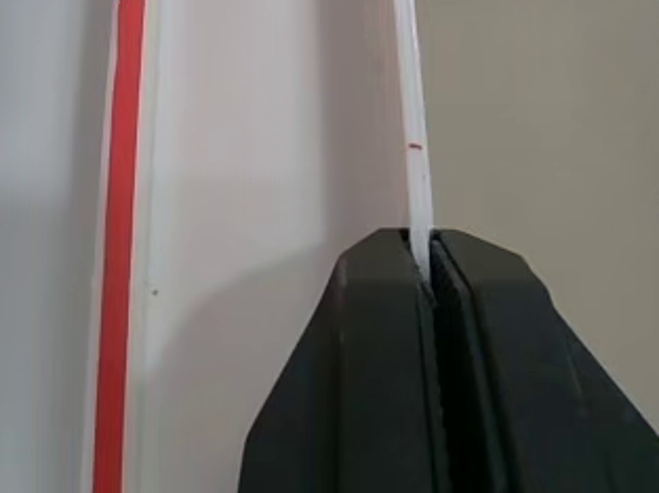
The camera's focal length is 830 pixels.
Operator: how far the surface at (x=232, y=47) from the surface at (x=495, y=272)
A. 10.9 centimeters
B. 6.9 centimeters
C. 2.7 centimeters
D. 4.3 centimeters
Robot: B. 6.9 centimeters
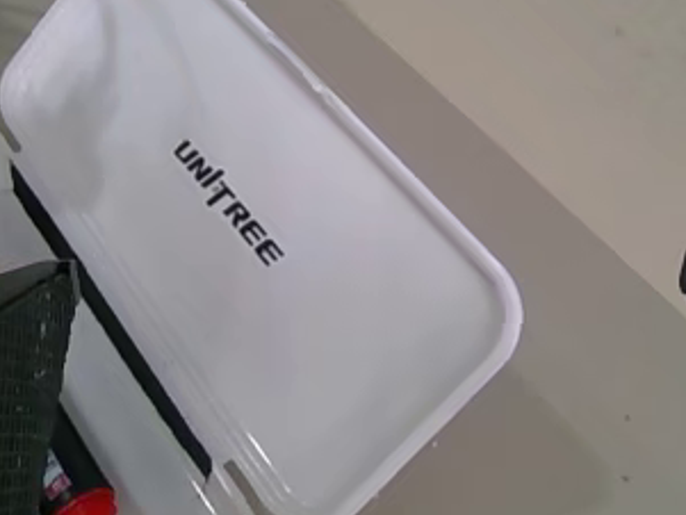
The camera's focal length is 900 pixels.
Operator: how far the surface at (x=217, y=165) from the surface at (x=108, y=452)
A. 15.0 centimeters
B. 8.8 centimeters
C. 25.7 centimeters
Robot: B. 8.8 centimeters
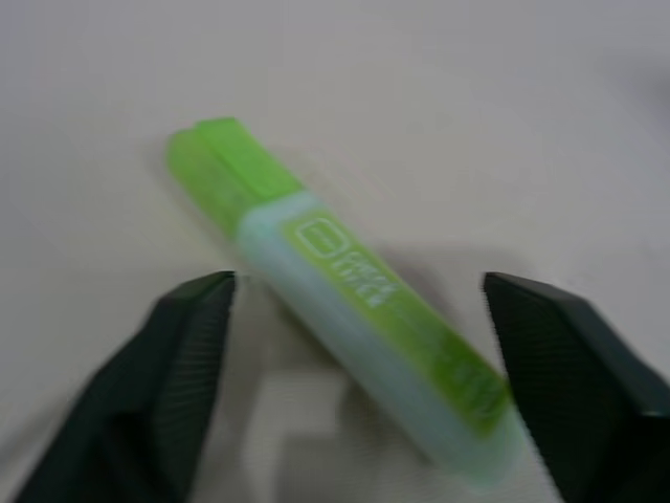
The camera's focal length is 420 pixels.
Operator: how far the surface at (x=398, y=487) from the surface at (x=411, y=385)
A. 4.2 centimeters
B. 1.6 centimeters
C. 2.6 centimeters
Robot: C. 2.6 centimeters
